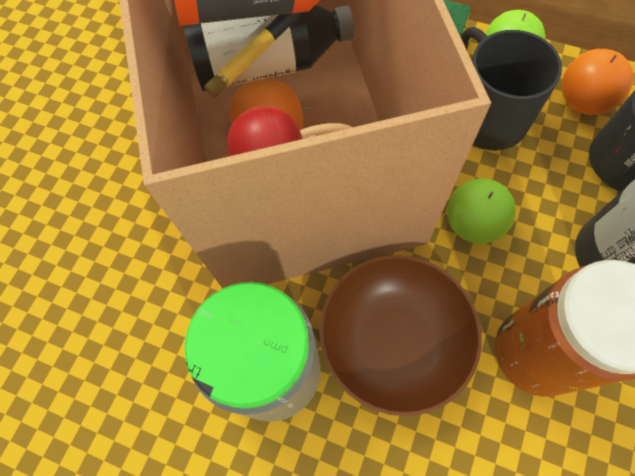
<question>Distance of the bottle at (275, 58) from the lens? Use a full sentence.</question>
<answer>Relative to the camera, the bottle at (275, 58) sits at a depth of 44.8 cm.</answer>
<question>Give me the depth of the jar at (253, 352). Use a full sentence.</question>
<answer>The jar at (253, 352) has a depth from the camera of 31.4 cm.</answer>
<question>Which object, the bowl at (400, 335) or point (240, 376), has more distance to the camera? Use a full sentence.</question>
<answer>From the camera's viewpoint, the farther of the bowl at (400, 335) and point (240, 376) is the bowl at (400, 335).</answer>
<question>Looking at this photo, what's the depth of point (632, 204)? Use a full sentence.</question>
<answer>Along the camera's viewing axis, point (632, 204) is 38.7 cm out.</answer>
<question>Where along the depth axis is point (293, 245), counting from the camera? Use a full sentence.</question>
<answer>Relative to the camera, point (293, 245) sits at a depth of 40.8 cm.</answer>
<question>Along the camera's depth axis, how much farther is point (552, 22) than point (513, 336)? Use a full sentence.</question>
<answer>Measured from the camera, point (552, 22) sits behind point (513, 336) by 48.2 cm.</answer>
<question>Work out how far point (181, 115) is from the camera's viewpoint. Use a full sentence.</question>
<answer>Point (181, 115) has a depth from the camera of 43.4 cm.</answer>
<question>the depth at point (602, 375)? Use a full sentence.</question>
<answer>Seen from the camera, point (602, 375) lies at a depth of 31.4 cm.</answer>
